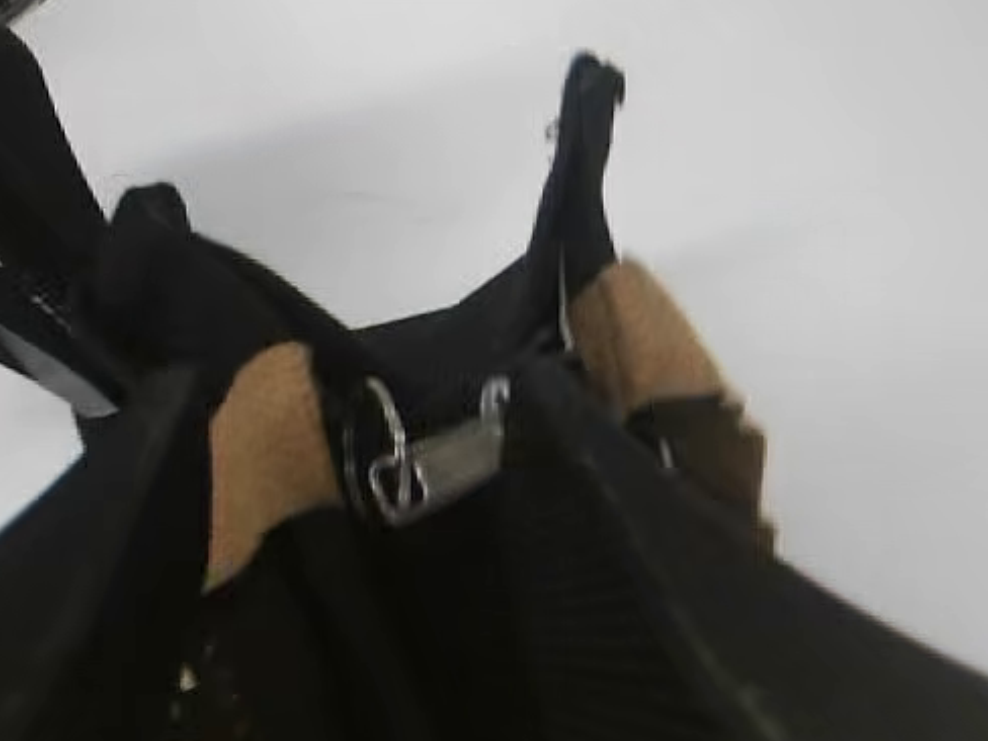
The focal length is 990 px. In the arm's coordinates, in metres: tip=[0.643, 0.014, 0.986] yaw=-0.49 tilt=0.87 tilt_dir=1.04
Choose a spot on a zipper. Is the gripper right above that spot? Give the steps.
Zipper: pixel (424, 458)
Where the gripper would land: (343, 491)
Gap right in the image ≈ 0.012 m
Gap up in the image ≈ 0.005 m
Image right, in the arm's axes = (cos(yaw), sin(yaw)) = (cos(-0.49), sin(-0.49)) = (0.882, -0.471)
Image up, in the arm's axes = (-sin(yaw), cos(yaw)) = (0.471, 0.882)
Move = gap right · image right + gap up · image up = 0.012 · (0.882, -0.471) + 0.005 · (0.471, 0.882) = (0.013, -0.001) m
New position = tip + move = (0.643, 0.014) + (0.013, -0.001) = (0.656, 0.013) m
Distance to move = √(0.013² + (-0.001)²) = 0.013 m
Lined up (within 0.02 m)? 0.013 < 0.02, so yes
